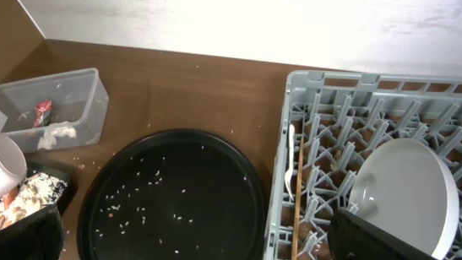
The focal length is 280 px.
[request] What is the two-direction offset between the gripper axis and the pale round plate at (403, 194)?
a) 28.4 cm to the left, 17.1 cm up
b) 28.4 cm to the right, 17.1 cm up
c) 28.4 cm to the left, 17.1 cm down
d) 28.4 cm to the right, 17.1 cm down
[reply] d) 28.4 cm to the right, 17.1 cm down
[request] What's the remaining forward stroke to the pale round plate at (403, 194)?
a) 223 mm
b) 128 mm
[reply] a) 223 mm
